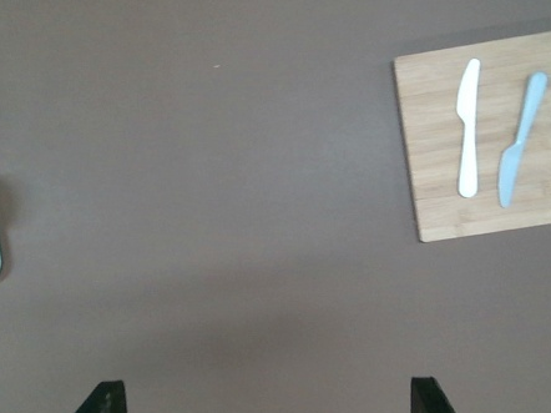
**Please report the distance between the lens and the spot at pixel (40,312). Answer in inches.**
The camera is 26.7 in from the spot at pixel (40,312).

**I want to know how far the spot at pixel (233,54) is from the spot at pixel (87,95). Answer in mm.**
Somewhere around 205 mm.

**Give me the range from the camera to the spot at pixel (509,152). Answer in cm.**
I'd estimate 59.2 cm.

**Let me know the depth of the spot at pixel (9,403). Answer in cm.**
That's 68.5 cm.

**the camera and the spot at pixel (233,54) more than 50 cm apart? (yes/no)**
yes

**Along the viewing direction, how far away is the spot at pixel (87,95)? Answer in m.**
The depth is 0.662 m.

